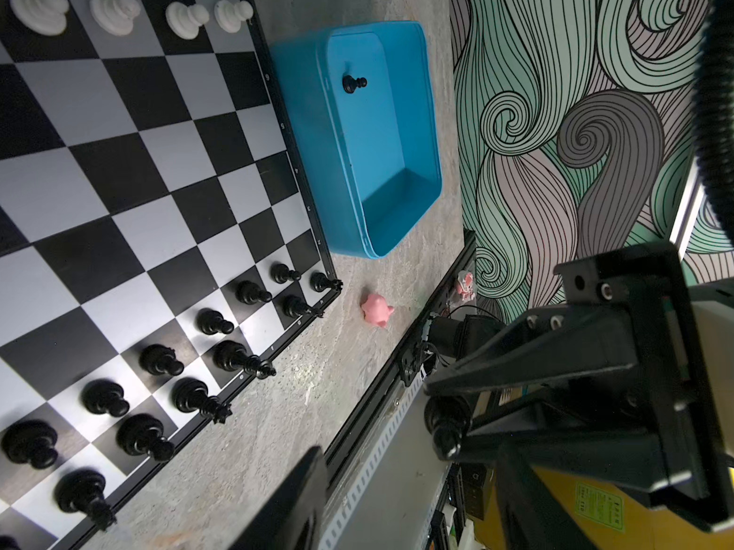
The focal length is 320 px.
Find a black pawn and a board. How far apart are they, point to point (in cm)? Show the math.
Black pawn: at (103, 394), depth ≈ 16.6 cm
Board: at (140, 201), depth ≈ 17.6 cm
Offset in the image plane ≈ 9.8 cm
Depth offset = 17.6 - 16.6 = 1.0 cm
Total distance = sqrt(offset in the image plane^2 + depth offset^2) = sqrt(9.8^2 + 1.0^2) = 9.9 cm
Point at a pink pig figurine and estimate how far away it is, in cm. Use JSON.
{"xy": [378, 310], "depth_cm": 39.7}
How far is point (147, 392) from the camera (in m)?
0.19
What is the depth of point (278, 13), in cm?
25.6
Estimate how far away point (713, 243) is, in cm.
59.0
